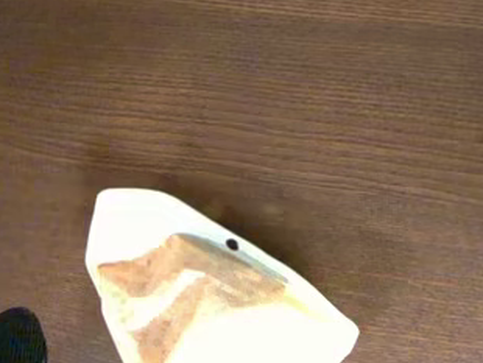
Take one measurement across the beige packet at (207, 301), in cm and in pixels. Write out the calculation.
Real size ≈ 10.3 cm
Endpoints: (106, 320), (307, 283)
Apparent size = √((307 − 106)² + (320 − 283)²) = 204 px
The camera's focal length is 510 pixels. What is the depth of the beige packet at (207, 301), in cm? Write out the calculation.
Depth = focal length × real size ÷ apparent size = 510 × 10.3 ÷ 204 = 25.8 cm
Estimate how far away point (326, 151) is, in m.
0.30
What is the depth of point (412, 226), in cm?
28.2
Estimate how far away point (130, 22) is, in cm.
33.0
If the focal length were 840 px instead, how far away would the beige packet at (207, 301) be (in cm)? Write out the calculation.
Depth = focal length × real size ÷ apparent size = 840 × 10.3 ÷ 204 = 42.4 cm
